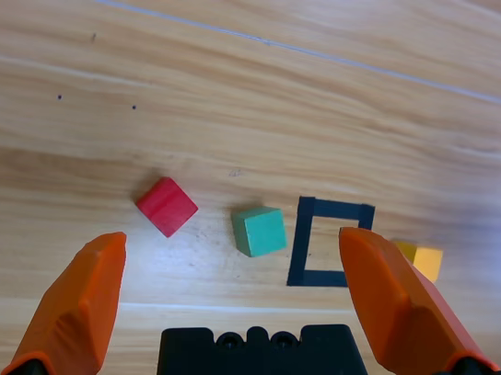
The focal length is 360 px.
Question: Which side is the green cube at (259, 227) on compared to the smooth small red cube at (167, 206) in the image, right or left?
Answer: right

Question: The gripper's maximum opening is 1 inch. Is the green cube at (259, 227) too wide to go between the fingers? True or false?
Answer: true

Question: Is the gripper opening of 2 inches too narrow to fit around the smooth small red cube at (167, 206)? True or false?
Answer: false

